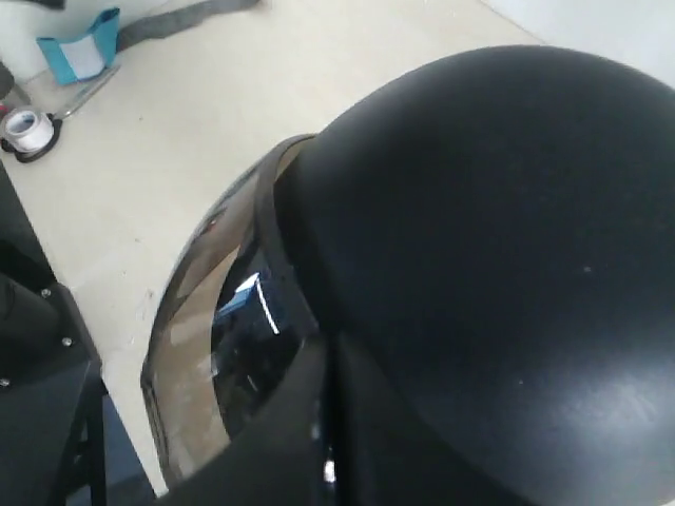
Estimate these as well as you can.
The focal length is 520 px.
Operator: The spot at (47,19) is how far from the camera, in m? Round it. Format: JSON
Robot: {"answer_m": 0.82}
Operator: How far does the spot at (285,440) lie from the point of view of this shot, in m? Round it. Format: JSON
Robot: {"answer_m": 0.07}
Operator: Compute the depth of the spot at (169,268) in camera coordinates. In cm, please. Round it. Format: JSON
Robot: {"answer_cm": 64}
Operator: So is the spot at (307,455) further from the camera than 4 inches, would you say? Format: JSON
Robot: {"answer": false}
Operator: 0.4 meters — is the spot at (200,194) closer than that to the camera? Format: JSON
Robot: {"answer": false}
